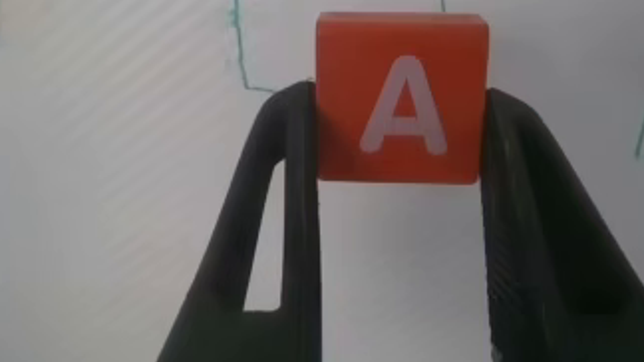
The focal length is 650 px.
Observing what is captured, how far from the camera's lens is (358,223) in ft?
0.670

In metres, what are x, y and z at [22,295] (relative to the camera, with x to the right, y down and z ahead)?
(-0.100, 0.038, 0.222)

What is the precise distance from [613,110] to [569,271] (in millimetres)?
114

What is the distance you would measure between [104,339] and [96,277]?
0.025 metres

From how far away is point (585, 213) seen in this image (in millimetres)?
91

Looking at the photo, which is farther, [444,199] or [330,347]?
[330,347]

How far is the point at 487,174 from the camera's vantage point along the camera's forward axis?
109 mm

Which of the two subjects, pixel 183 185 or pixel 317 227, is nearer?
pixel 317 227

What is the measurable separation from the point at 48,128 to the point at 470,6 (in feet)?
0.422

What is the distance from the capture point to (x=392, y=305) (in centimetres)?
21.7

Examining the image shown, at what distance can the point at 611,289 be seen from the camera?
8.3 centimetres

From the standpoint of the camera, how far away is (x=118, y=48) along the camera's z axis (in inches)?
7.25

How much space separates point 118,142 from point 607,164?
14.8 cm

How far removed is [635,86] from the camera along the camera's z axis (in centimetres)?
18.1

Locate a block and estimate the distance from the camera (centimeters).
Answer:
[400,98], 11.3 centimeters

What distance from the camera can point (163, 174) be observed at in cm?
20.0

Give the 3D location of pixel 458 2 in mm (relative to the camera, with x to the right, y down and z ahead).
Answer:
(38, -49, 174)

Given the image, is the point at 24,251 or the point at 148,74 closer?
the point at 148,74
